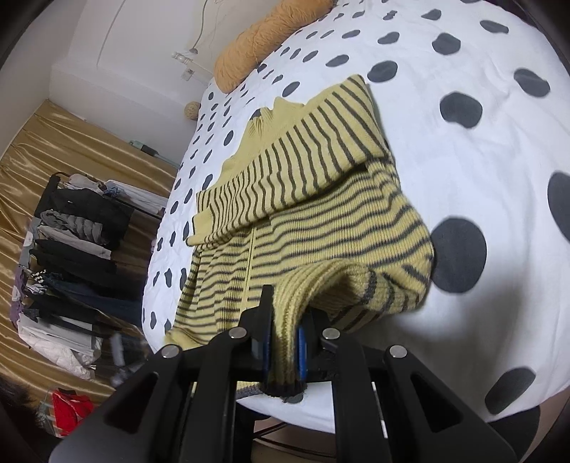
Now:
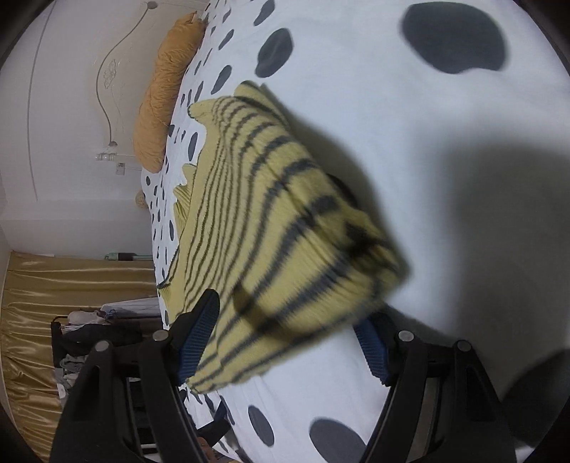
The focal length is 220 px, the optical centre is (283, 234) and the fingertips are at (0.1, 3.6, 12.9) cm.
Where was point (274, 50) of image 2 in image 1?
[384, 70]
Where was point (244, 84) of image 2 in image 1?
[356, 77]
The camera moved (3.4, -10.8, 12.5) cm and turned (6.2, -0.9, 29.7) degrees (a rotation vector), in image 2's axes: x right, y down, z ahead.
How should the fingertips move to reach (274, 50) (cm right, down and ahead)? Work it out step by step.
Same point in image 1: (384, 70)
Lens distortion: too large to triangulate
Depth ≈ 17.5 cm
Right of the camera ≈ -0.9 cm
Down from the camera ≈ -19.9 cm
Offset = (right, down, depth) − fingertips = (-0.9, -19.9, 17.5) − (0.1, 3.6, 12.9) = (-1.0, -23.5, 4.6) cm
Would the fingertips close on that exact spot? no
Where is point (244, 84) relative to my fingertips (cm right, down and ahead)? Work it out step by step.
Same point in image 1: (356, 77)
Lens distortion: too large to triangulate
Depth ≈ 17.9 cm
Right of the camera ≈ -3.8 cm
Down from the camera ≈ -14.8 cm
Offset = (right, down, depth) − fingertips = (-3.8, -14.8, 17.9) − (0.1, 3.6, 12.9) = (-3.9, -18.4, 5.0) cm
Would the fingertips close on that exact spot? no
